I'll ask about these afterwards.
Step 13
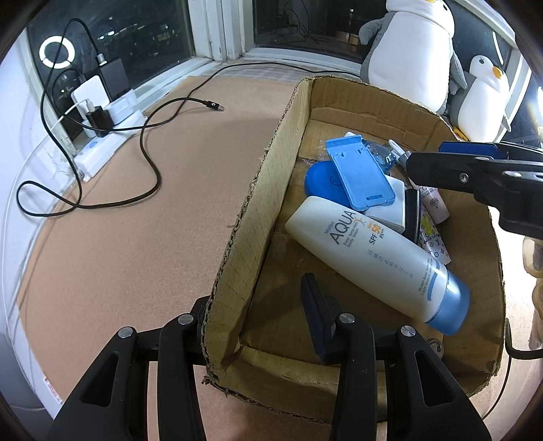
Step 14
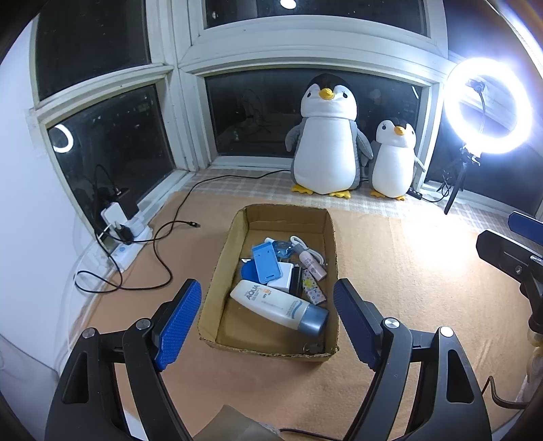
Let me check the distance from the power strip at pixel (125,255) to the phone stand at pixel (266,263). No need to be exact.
~0.30 m
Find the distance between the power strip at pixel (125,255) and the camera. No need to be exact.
~0.37 m
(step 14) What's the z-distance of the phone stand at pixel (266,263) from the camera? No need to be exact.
~0.34 m
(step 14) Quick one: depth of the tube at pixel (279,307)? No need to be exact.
~0.27 m
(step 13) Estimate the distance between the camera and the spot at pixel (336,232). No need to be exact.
~0.12 m
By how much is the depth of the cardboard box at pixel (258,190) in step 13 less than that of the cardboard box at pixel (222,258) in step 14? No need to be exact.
0.21 m
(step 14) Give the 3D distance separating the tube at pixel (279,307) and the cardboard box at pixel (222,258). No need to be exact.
~0.11 m
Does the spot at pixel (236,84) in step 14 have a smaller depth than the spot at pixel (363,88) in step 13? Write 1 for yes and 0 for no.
0
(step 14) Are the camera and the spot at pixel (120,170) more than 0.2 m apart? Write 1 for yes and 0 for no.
1
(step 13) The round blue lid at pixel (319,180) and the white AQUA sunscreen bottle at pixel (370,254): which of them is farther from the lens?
the round blue lid
